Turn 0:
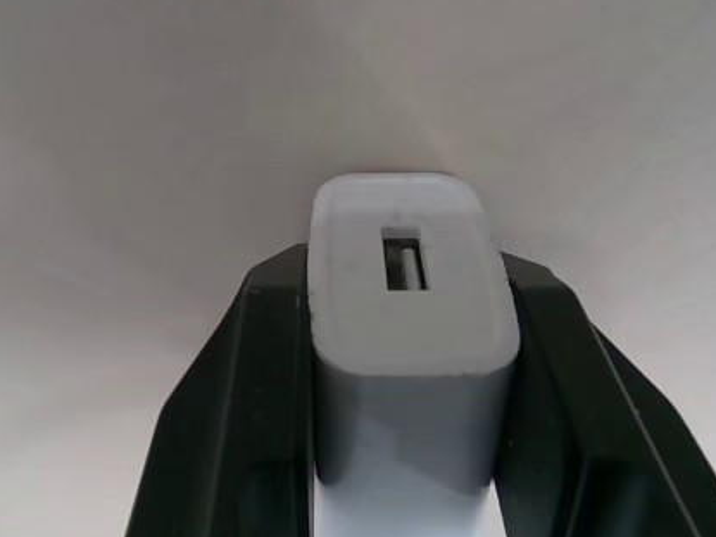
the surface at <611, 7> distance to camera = 7.8 cm
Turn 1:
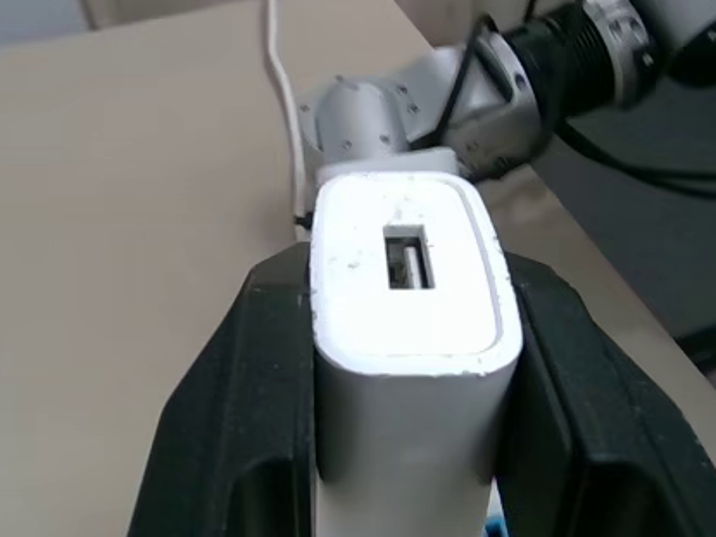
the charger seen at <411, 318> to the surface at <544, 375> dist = 1.5 cm
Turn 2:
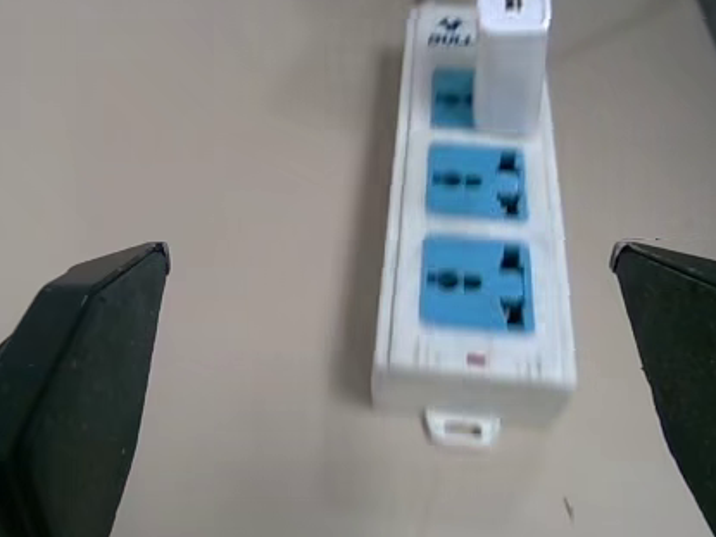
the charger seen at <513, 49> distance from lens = 21.2 cm
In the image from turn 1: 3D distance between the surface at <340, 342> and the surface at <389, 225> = 2.1 cm
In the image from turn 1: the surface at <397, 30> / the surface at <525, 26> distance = 27.6 cm
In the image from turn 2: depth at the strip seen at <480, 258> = 21.5 cm
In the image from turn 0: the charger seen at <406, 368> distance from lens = 6.9 cm
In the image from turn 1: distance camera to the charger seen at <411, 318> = 7.5 cm
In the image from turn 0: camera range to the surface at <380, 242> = 8.1 cm
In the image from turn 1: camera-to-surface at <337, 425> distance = 7.6 cm
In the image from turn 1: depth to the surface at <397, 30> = 59.9 cm
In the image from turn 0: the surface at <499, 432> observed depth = 7.8 cm
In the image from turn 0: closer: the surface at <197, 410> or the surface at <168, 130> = the surface at <197, 410>
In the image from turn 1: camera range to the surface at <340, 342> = 7.2 cm
